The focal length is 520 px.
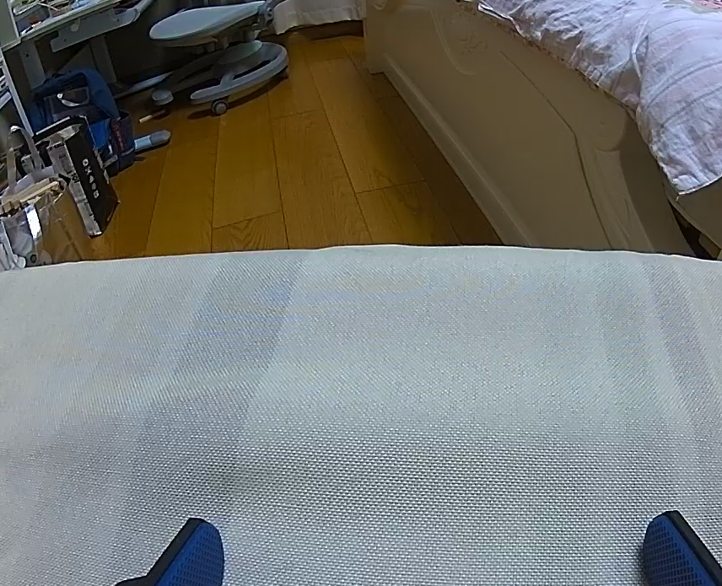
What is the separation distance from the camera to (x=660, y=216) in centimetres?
56.4

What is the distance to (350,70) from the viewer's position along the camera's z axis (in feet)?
6.583

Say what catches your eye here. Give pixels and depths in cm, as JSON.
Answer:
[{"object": "floral cover", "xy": [719, 34], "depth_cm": 37.0}, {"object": "wooden floor", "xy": [289, 153], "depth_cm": 152.5}, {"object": "desk chair", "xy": [222, 9], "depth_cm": 179.6}]

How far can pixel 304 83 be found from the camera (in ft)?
6.423

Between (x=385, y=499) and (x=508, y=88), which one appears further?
(x=508, y=88)

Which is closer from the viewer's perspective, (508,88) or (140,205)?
(508,88)

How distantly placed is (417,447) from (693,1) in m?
0.612

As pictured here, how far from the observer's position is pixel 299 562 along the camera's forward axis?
3.95 inches

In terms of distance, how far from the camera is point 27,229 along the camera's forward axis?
106.8 cm

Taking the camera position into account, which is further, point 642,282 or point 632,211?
point 632,211

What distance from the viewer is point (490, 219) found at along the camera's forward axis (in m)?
1.158

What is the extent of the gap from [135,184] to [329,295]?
1.620 m

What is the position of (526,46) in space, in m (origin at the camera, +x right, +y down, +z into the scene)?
(0.266, -0.437, 0.794)

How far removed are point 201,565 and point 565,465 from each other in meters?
0.085

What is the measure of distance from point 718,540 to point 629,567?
0.080 ft

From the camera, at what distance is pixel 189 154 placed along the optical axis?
163.2 cm

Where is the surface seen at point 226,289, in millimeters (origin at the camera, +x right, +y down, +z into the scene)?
(-44, -2, 166)

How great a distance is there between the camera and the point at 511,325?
141 millimetres
